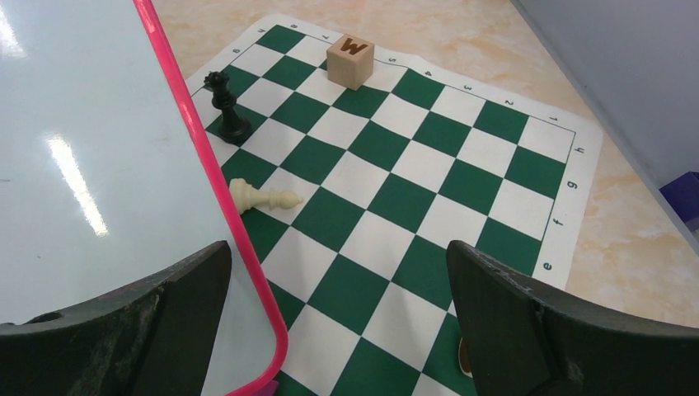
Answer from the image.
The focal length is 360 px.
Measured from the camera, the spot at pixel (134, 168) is 0.138m away.
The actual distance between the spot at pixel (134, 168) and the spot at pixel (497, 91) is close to 0.287m.
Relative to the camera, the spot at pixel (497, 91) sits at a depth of 0.311m.
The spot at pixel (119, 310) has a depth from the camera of 0.075m.
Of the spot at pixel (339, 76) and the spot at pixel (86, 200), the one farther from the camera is the spot at pixel (339, 76).
